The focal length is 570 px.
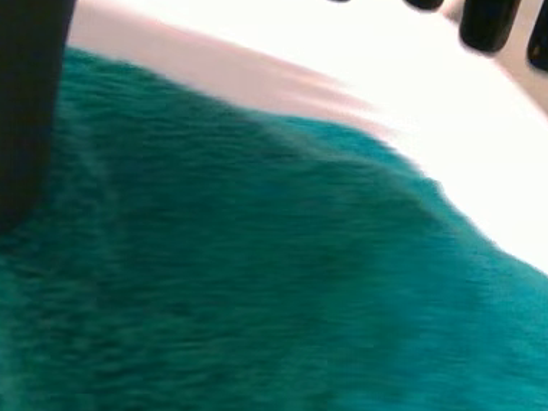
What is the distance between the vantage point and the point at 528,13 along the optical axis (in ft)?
2.42

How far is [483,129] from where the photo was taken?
523 millimetres

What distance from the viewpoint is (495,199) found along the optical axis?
0.41 meters

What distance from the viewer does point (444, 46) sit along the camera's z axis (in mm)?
672

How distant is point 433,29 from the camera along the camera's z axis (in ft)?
2.33

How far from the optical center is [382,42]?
54.7 cm

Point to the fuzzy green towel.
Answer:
(271,332)

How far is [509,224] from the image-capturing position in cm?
39.2
